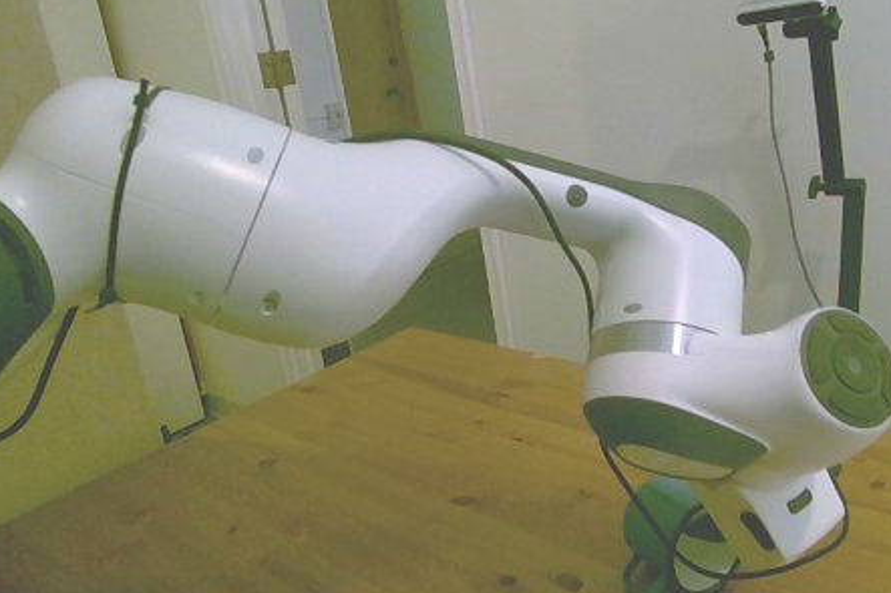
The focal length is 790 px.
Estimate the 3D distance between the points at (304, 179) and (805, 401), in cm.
28.2
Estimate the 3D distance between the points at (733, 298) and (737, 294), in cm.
0.9
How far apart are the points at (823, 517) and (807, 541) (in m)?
0.021
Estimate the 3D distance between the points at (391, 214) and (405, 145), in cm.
5.4
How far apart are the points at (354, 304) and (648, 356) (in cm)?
17.4
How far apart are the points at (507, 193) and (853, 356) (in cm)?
21.3
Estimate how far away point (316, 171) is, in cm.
37.3
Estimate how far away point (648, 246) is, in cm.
49.3
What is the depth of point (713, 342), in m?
0.453
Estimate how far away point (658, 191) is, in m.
0.506
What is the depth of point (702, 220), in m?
0.501
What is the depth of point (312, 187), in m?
0.368
